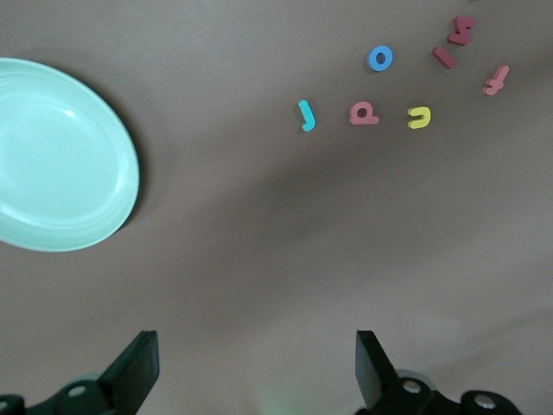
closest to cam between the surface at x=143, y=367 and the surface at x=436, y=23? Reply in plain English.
The surface at x=143, y=367 is closer to the camera.
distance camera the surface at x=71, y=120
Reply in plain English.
The camera is 33.9cm from the surface at x=71, y=120.
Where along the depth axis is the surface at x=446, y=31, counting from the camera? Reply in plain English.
Roughly 35.5cm from the viewpoint.
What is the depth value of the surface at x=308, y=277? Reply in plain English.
It's roughly 45.7cm from the lens.
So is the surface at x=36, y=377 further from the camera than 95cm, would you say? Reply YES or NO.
NO
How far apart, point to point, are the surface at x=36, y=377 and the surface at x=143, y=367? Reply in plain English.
My estimate is 47.6cm.
